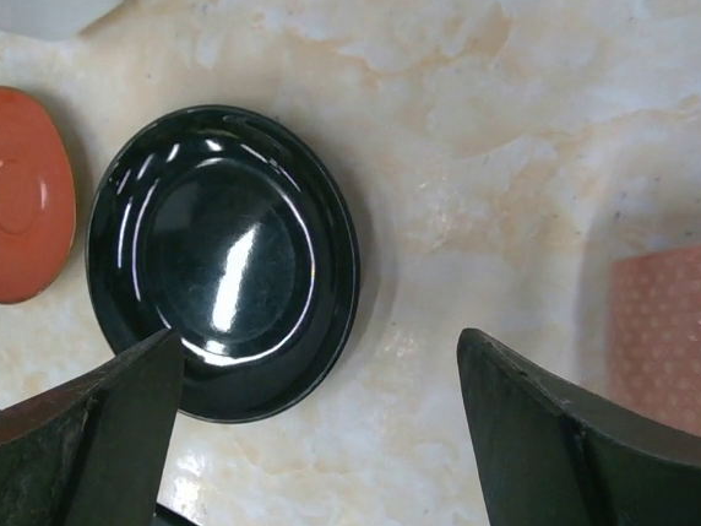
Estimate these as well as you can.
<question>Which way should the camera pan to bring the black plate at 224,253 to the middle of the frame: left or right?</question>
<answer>left</answer>
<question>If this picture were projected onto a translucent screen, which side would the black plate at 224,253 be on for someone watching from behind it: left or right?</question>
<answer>right</answer>
